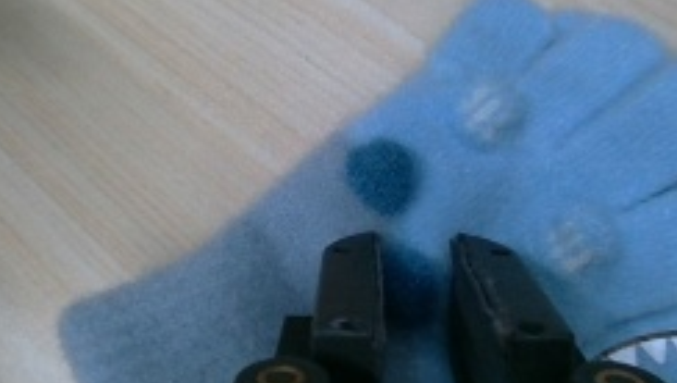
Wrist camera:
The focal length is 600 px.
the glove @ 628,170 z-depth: 121 mm
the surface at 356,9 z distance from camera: 146 mm
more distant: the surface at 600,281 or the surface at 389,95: the surface at 389,95
